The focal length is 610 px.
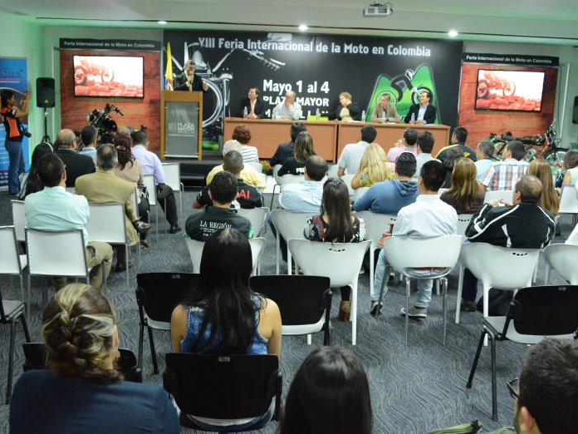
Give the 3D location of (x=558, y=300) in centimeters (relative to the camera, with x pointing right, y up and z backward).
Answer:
(145, -45, -328)

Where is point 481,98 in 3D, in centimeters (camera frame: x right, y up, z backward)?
(427, 263, -1354)

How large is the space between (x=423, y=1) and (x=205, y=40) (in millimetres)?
4664

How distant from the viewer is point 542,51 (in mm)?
13696

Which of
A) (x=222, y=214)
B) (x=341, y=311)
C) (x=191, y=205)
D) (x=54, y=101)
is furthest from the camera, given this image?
(x=54, y=101)

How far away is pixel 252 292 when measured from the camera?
8.29 ft

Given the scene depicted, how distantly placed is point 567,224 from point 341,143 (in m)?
4.18

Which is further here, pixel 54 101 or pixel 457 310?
pixel 54 101

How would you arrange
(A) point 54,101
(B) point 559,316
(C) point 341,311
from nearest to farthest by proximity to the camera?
(B) point 559,316 → (C) point 341,311 → (A) point 54,101

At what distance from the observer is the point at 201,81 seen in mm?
11290

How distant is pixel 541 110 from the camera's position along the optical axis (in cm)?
1380

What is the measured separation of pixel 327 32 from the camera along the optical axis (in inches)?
494

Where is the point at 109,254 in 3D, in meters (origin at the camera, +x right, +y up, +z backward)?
(-1.45, -0.30, -4.89)

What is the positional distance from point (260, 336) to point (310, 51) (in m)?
11.1

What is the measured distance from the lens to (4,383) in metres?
3.58

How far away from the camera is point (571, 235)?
14.2ft

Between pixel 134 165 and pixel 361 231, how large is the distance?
9.91 feet

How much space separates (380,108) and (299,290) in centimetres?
898

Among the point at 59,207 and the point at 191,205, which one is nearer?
the point at 59,207

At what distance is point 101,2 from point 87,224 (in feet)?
16.9

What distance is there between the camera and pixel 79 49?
1277 centimetres

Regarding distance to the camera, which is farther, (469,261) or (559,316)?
(469,261)

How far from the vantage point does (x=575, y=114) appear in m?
13.6
